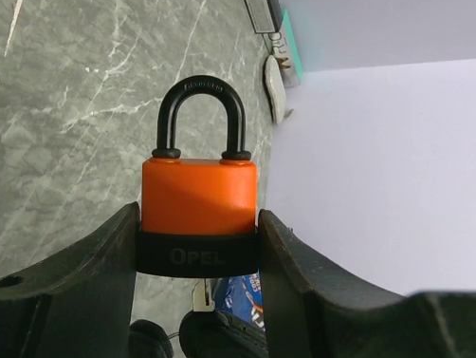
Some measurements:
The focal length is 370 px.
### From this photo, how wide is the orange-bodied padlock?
It's about 41 millimetres across.

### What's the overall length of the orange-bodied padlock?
Best guess, 71 millimetres.

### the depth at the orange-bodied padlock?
The depth is 129 millimetres.

